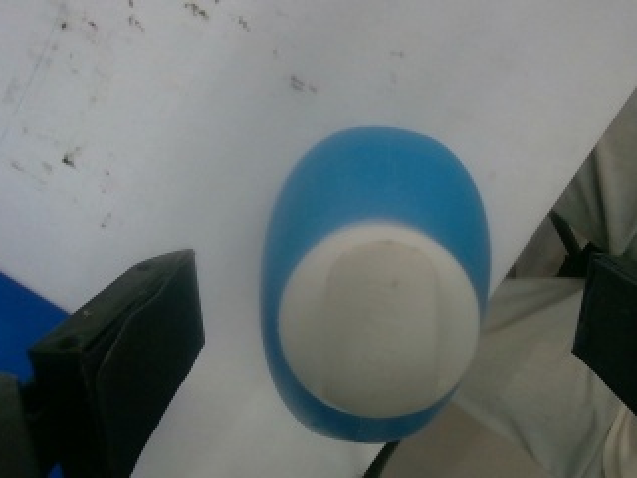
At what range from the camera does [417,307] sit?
65 mm

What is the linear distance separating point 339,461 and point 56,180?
0.249 meters

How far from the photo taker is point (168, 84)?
10.00 inches

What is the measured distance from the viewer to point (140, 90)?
256mm

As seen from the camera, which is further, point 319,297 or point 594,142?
point 594,142

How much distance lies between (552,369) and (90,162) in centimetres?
39.9

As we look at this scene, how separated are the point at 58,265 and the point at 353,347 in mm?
268

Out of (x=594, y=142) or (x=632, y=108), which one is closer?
(x=594, y=142)

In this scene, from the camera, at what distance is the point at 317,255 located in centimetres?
7.0

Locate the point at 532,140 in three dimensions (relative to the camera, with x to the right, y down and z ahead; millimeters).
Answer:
(122, -56, 239)

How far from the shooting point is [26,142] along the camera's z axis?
268 millimetres

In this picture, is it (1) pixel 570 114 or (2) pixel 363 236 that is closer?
(2) pixel 363 236

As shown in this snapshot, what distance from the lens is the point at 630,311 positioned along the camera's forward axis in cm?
7.6

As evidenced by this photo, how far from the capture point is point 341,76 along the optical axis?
0.800 ft

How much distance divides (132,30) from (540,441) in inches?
18.56

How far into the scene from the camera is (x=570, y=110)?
23.5cm

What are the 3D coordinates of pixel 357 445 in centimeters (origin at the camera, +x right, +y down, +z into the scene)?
(2.5, 13.3, 27.6)

